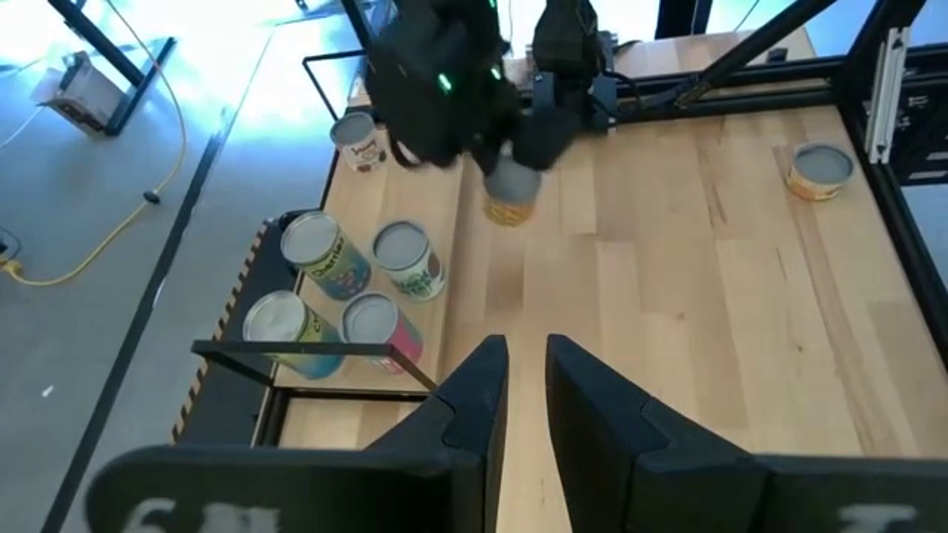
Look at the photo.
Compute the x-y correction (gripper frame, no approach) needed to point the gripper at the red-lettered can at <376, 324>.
left: 0.11 meters and down: 0.16 meters

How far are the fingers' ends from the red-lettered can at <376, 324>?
0.39 meters

